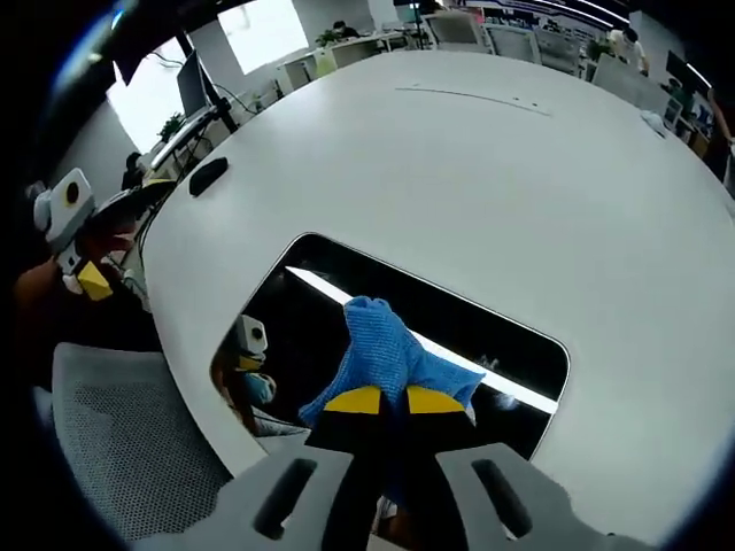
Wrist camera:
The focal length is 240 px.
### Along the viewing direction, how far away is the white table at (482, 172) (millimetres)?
202 millimetres from the camera.

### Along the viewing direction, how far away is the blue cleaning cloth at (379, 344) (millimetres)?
101 millimetres from the camera.

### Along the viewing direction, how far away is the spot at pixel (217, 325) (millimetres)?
186 millimetres from the camera.

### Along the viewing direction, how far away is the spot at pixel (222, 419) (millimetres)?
140 millimetres from the camera.

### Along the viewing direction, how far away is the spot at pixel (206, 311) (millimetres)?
198 millimetres from the camera.

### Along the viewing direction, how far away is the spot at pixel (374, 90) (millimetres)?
395 millimetres from the camera.

